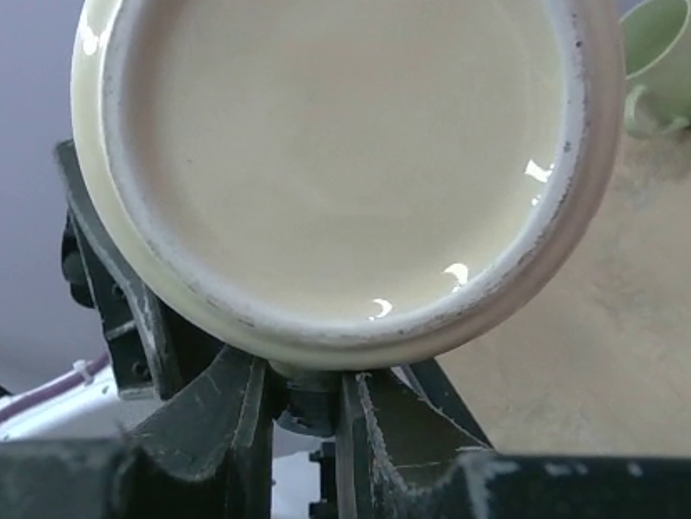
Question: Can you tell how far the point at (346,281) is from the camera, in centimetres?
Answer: About 10.5 centimetres.

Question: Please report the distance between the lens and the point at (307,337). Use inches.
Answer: The depth is 4.1 inches.

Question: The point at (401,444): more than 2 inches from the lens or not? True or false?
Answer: true

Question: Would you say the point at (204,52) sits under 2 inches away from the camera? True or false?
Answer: false

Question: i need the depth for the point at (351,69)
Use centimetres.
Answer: Roughly 9.8 centimetres from the viewpoint.

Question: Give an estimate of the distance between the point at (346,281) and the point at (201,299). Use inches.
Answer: About 0.9 inches apart.

